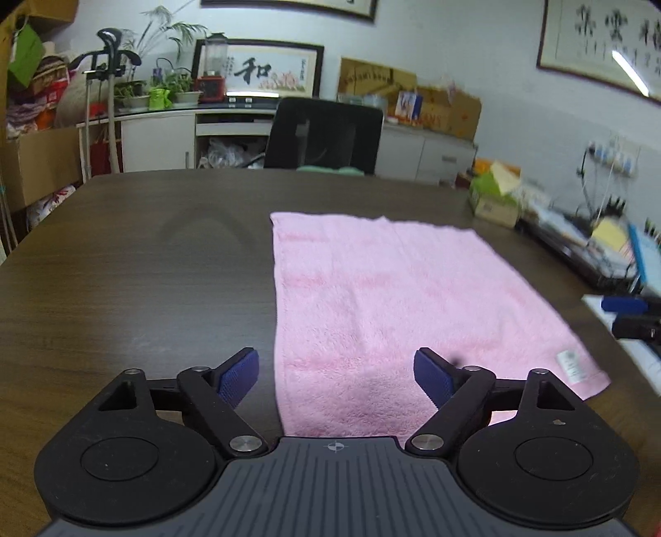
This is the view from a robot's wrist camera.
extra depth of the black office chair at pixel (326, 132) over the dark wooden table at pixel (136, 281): 855 millimetres
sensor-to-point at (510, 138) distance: 1408 millimetres
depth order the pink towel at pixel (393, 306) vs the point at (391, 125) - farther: the point at (391, 125)
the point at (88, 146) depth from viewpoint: 1104 millimetres
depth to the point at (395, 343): 237 millimetres
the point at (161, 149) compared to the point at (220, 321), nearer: the point at (220, 321)
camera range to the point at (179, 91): 1279 millimetres
